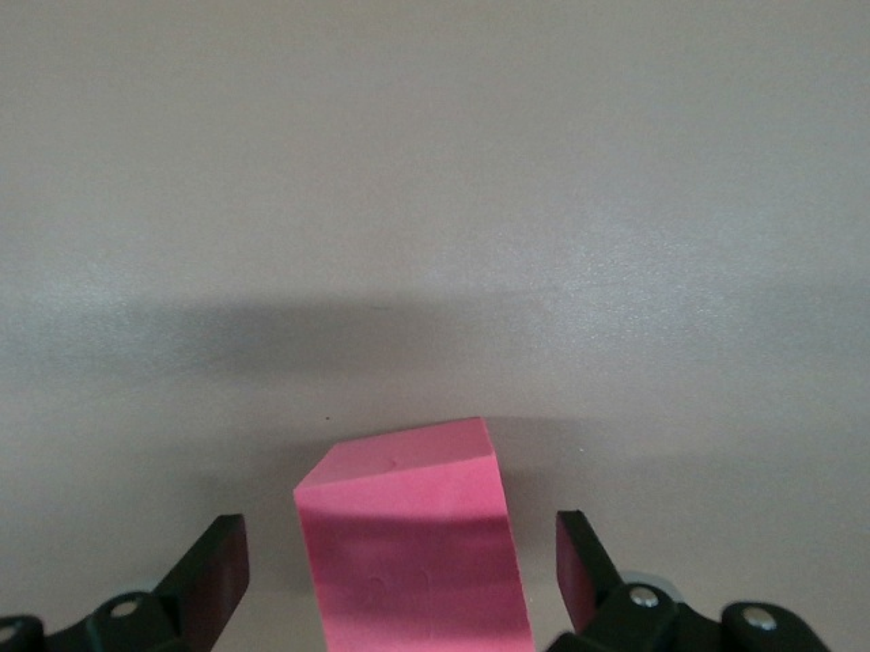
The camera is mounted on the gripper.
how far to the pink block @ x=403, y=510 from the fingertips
19 millimetres
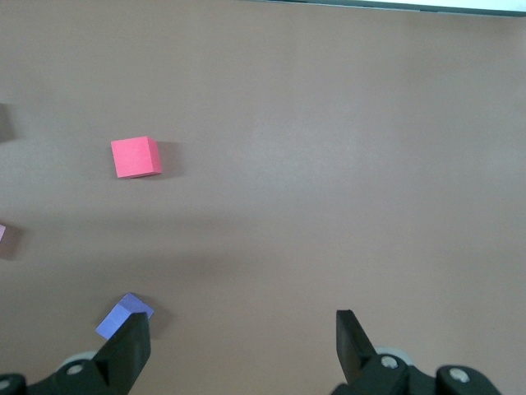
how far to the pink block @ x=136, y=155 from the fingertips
425 millimetres
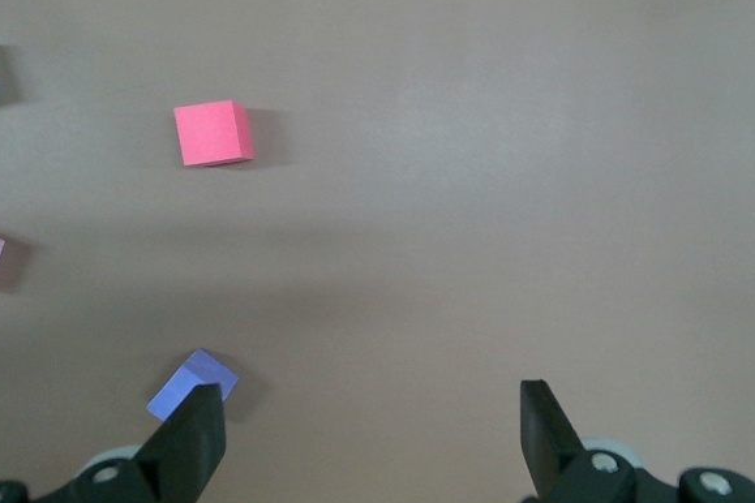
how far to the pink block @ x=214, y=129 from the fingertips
417 millimetres
